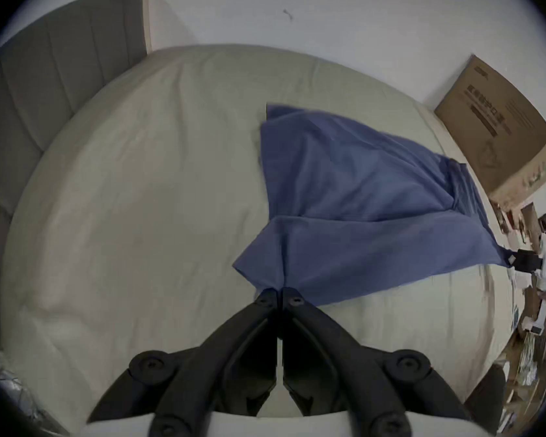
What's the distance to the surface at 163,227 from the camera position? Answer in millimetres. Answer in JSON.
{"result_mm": 174}
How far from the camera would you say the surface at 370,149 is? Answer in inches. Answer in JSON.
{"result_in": 11.0}
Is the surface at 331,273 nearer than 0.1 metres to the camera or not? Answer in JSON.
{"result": false}
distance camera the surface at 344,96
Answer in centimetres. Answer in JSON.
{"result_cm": 38.9}
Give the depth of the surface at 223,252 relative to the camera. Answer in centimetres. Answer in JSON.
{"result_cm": 17.5}
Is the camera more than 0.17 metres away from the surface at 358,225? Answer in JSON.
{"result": true}
